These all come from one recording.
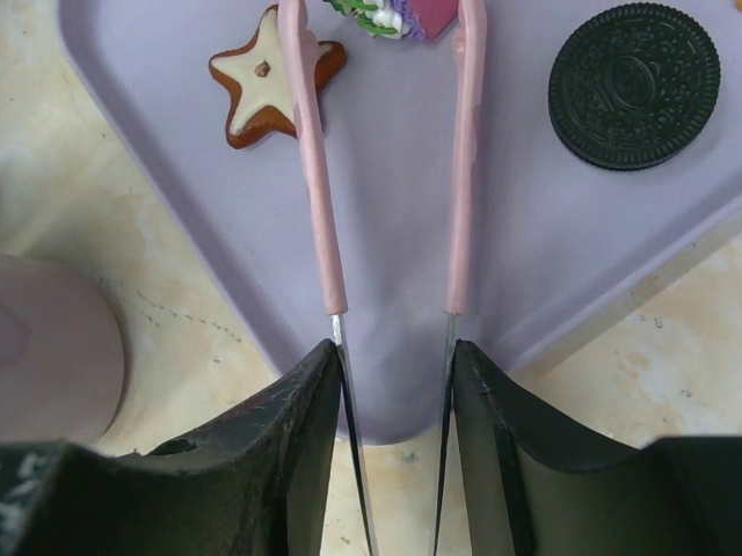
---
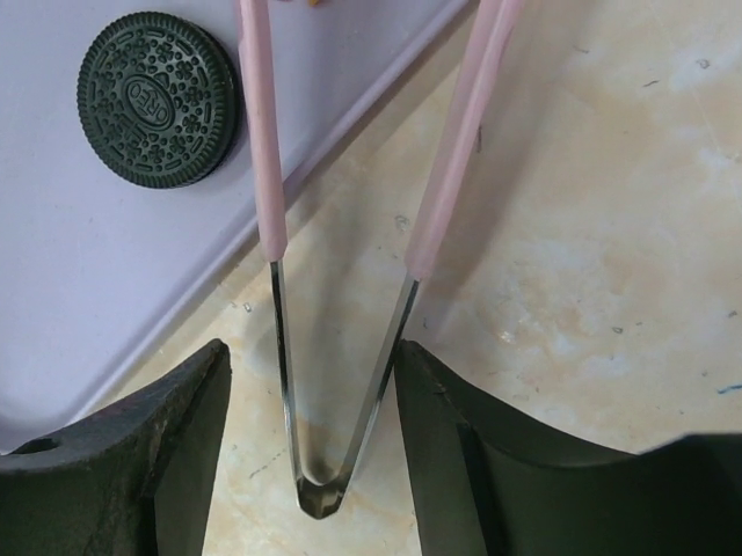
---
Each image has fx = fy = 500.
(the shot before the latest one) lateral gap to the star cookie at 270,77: left 4 cm
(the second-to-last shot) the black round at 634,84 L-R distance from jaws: right 7 cm
